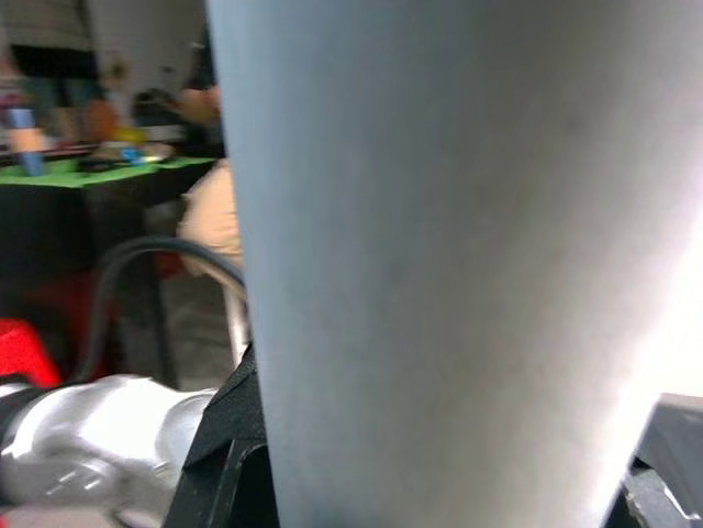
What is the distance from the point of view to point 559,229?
0.037 m

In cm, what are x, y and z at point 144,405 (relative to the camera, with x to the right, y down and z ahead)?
(-10.5, 7.3, 22.1)

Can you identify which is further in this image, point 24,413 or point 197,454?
point 24,413

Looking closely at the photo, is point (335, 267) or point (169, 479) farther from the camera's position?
point (169, 479)

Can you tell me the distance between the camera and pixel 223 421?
0.222ft

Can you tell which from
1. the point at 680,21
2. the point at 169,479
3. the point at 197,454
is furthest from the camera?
the point at 169,479

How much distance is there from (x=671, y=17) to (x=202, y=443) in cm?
7.2

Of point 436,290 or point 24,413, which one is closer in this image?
point 436,290

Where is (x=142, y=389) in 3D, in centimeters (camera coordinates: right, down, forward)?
(-10.9, 6.7, 22.7)

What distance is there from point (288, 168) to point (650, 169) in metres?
0.032

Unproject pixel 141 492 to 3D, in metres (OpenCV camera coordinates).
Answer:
(-0.100, 0.110, 0.207)

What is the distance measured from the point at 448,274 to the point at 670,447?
6.6 cm

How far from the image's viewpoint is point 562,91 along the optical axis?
0.033m

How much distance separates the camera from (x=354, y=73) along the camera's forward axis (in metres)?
0.035

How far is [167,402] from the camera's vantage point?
22.5 cm

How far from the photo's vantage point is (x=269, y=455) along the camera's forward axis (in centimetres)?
6.2

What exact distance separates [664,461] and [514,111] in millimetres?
66

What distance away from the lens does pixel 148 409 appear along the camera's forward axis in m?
0.220

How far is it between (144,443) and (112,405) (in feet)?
0.093

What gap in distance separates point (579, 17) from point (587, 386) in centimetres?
3.5

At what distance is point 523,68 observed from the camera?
0.108 ft

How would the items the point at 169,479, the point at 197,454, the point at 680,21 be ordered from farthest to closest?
1. the point at 169,479
2. the point at 197,454
3. the point at 680,21

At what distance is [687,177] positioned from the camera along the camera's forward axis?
37 millimetres
